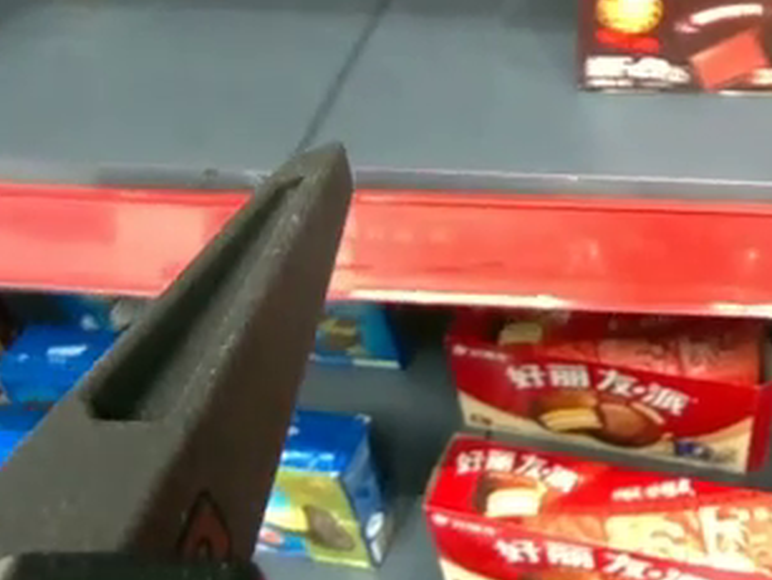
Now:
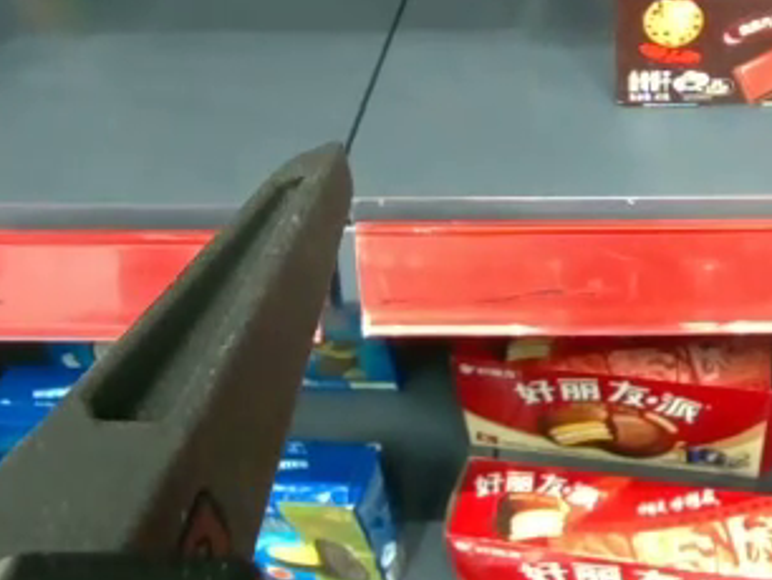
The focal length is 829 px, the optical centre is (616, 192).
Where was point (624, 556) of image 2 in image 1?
[596, 538]
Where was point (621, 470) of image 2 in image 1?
[605, 457]
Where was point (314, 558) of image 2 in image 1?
[302, 524]
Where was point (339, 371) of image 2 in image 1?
[342, 348]
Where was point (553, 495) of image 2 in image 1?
[532, 476]
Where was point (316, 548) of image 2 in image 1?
[304, 514]
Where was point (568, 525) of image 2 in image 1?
[544, 506]
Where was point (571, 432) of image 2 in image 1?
[561, 418]
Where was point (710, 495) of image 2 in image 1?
[685, 485]
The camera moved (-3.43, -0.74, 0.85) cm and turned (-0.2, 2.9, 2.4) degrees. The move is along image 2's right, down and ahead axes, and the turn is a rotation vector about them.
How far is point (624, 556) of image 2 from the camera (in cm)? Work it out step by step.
In image 1: (596, 538)
Lens distortion: small
With the camera's turn undone = (596, 538) rotated by (0.2, -2.9, -2.4) degrees = (568, 537)
Parallax in x = 568 - 624 = -56 px
Pixels from centre = 568 - 616 = -48 px
Depth = (focal length · move right - pixels from centre · move ahead) / parallax = (829 · (-3.43) - (-48) · 0.85) / (-56) = (-2843.47 - (-40.8)) / (-56) = -2802.67 / (-56) = 50.0 cm
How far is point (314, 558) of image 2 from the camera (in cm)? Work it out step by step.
In image 1: (302, 524)
Lens distortion: small
With the camera's turn undone = (302, 524) rotated by (0.2, -2.9, -2.4) degrees = (268, 541)
Parallax in x = 268 - 314 = -46 px
Pixels from centre = 268 - 616 = -348 px
Depth = (focal length · move right - pixels from centre · move ahead) / parallax = (829 · (-3.43) - (-348) · 0.85) / (-46) = (-2843.47 - (-295.8)) / (-46) = -2547.67 / (-46) = 55.4 cm
